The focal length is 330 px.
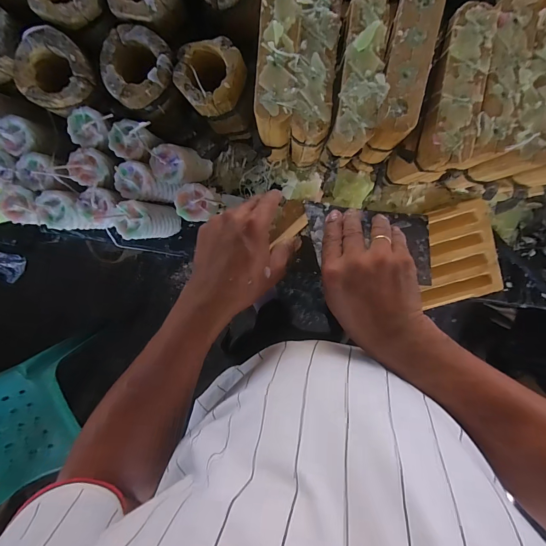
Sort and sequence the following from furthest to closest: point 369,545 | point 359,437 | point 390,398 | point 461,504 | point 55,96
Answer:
1. point 55,96
2. point 390,398
3. point 359,437
4. point 461,504
5. point 369,545

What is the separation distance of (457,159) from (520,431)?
0.911 feet

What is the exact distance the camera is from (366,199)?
22.63 inches

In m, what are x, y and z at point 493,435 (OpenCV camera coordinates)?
(0.190, 0.140, 0.283)

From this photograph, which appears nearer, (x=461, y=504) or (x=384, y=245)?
(x=461, y=504)

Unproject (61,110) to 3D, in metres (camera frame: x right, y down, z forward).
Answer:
(-0.291, -0.223, 0.453)

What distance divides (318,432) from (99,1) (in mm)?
559

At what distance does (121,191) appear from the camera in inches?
18.41

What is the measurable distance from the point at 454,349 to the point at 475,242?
355mm

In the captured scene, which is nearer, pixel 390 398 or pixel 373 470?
pixel 373 470

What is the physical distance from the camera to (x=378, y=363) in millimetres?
311

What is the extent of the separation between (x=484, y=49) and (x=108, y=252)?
46.62 inches

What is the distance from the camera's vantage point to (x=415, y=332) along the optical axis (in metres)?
0.30

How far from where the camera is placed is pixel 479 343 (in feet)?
4.22

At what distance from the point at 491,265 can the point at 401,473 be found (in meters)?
0.50

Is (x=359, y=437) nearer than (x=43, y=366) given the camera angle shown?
Yes

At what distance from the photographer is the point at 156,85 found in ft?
1.41

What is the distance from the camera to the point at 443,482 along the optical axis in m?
0.20

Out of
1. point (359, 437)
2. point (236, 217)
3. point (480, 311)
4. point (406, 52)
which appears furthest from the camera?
point (480, 311)

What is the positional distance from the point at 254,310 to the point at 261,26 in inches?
42.00

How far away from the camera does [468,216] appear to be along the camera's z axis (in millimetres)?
563

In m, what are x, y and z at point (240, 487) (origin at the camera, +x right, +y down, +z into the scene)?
(-0.020, 0.131, 0.201)

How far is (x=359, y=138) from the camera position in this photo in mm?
374
